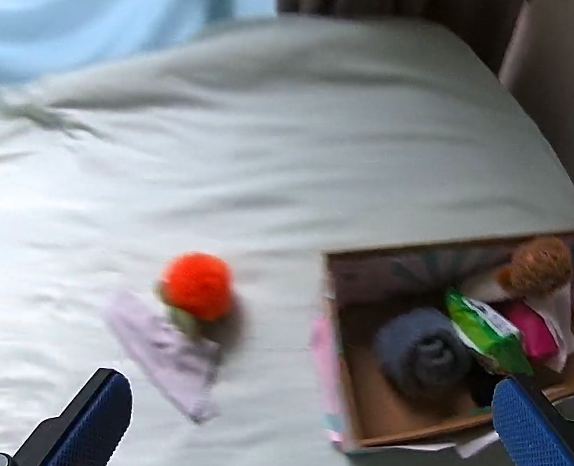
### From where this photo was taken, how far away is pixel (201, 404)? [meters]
About 0.382m

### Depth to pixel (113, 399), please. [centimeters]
About 9.8cm

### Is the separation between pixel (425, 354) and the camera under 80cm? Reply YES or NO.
YES

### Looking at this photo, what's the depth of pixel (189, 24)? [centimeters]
About 87.4cm

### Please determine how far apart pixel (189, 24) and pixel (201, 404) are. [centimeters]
About 81.6cm

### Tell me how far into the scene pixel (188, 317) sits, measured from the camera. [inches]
About 16.8in

